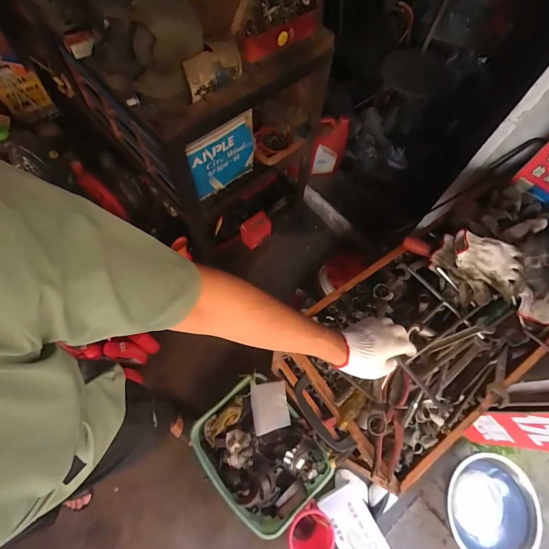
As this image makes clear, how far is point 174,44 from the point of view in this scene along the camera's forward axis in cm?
67.6

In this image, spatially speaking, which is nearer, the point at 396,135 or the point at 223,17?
the point at 223,17

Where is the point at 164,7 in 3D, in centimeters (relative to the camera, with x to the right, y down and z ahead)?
(-20.8, -50.6, 61.8)

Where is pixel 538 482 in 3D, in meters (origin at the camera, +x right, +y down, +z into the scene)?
(1.108, 0.871, 1.365)

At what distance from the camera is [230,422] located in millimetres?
1178

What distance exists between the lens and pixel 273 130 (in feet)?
4.02

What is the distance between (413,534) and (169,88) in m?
1.67

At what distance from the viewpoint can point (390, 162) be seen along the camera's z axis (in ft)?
5.97

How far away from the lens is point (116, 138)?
4.459 ft

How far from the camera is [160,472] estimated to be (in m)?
1.23

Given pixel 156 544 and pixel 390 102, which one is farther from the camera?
pixel 390 102

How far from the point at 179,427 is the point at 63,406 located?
1094 millimetres

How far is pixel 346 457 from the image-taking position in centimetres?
84.3

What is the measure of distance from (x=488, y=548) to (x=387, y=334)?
125.0 centimetres

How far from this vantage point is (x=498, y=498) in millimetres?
1266

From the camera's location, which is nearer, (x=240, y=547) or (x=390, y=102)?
(x=240, y=547)

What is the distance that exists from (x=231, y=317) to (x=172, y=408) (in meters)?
1.05

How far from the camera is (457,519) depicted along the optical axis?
1255 millimetres

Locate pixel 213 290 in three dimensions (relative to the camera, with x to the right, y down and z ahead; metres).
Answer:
(-0.072, 0.019, 0.384)

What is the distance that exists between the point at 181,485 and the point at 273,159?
126.2 centimetres

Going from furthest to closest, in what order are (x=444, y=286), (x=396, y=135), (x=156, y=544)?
(x=396, y=135) → (x=156, y=544) → (x=444, y=286)

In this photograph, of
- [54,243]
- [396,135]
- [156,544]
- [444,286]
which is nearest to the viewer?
[54,243]

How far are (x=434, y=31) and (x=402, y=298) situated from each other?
172.8 centimetres
